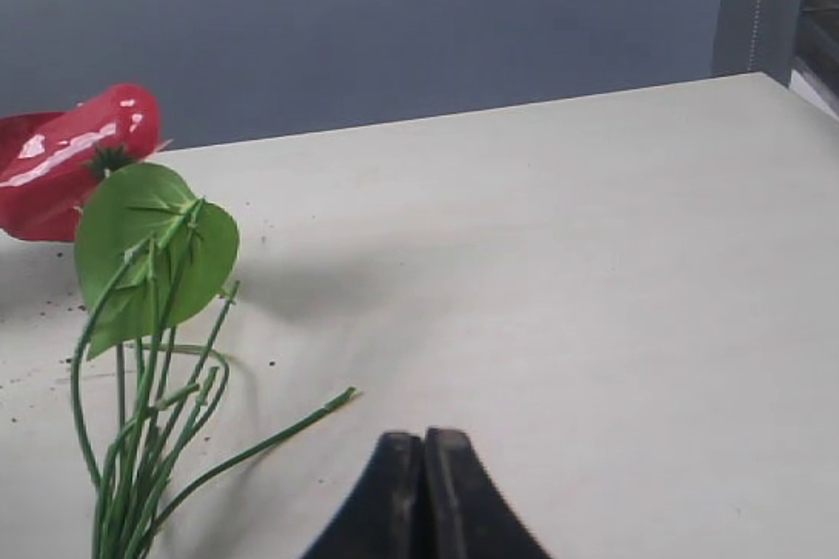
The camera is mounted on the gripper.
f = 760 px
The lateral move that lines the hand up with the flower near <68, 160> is 19.7 cm left.
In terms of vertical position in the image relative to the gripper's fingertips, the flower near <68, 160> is further up.
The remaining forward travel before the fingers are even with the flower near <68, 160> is 32.6 cm.
